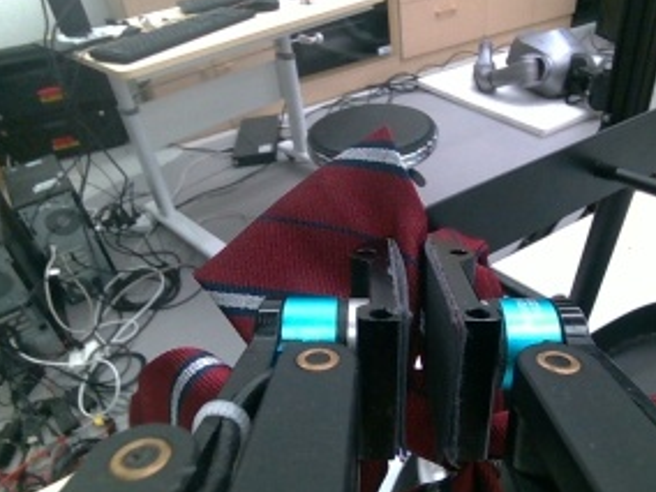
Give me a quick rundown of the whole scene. The gripper is in the foreground with a striped red tie around its jaws. Behind it is a cluttered lab with desks, a keyboard, computer gear and a silver device on a white board. Loose cables are tangled across the floor on the left.
Let me know how far beyond the surface at column 183, row 252 the surface at column 580, row 63 sits along the viewing direction. (in m) Roughly is fine. Approx. 0.4 m.
Which one is less deep in the scene, the point seen at column 610, row 160 or the surface at column 255, row 144? The point seen at column 610, row 160.
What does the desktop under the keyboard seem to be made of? It looks like wood or a wood-look laminate.
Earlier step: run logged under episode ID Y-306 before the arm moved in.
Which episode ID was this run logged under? It was logged under Y-306.
Tell me how far into the scene the surface at column 128, row 289 sits, measured from the camera. (in m) Roughly is fine. Approx. 1.5 m.
Depth reading at the surface at column 405, row 65? (in m) Roughly is fine. Approx. 2.8 m.
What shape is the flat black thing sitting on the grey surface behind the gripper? It's round, like a disc.
